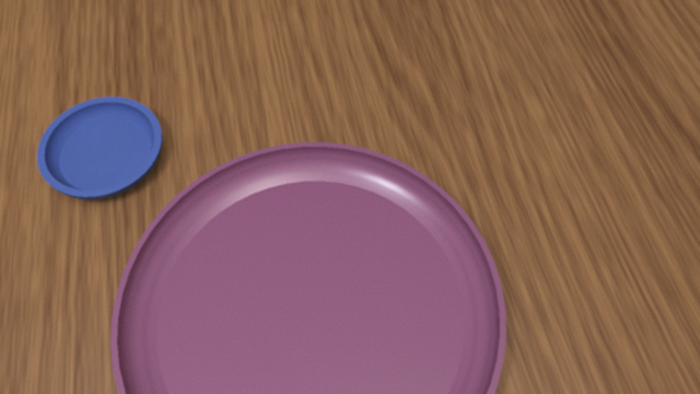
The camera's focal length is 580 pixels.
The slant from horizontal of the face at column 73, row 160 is 0°.
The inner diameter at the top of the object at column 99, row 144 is 5.9 centimetres.
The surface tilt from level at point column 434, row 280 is 0°.
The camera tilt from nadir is 30°.
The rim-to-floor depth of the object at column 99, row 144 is 0.9 centimetres.
